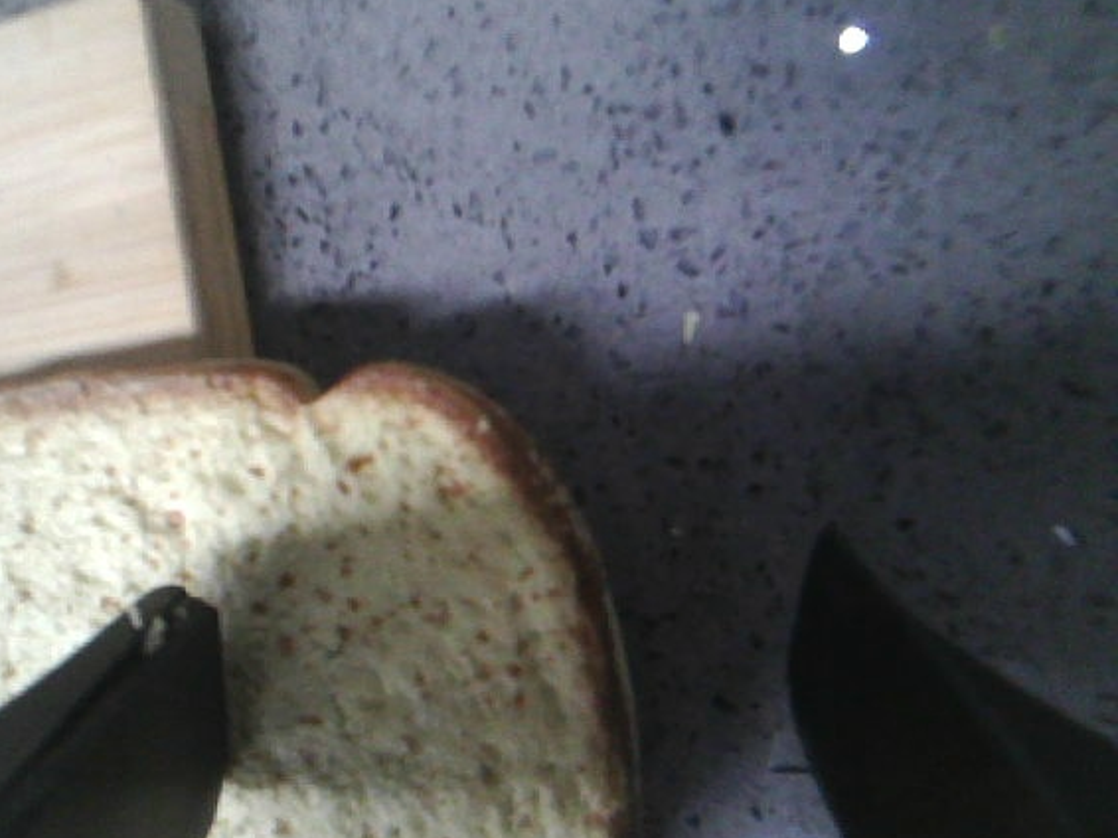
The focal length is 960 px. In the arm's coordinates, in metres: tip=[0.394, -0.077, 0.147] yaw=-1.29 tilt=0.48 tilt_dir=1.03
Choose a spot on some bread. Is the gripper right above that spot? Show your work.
Bread: pixel (54, 506)
Where the gripper would land: (499, 649)
Gap right in the image ≈ -0.061 m
Gap up in the image ≈ 0.017 m
Image right, in the arm's axes = (cos(yaw), sin(yaw)) = (cos(-1.29), sin(-1.29)) = (0.277, -0.961)
Image up, in the arm's axes = (-sin(yaw), cos(yaw)) = (0.961, 0.277)
Move = gap right × image right + gap up × image up = -0.061 × (0.277, -0.961) + 0.017 × (0.961, 0.277) = (-0.001, 0.063) m
Target = tip + move = (0.394, -0.077) + (-0.001, 0.063) = (0.393, -0.014) m
Distance to move = √((-0.001)² + 0.063²) = 0.063 m
Lined up (within 0.02 m)? 0.063 ≥ 0.02, so no
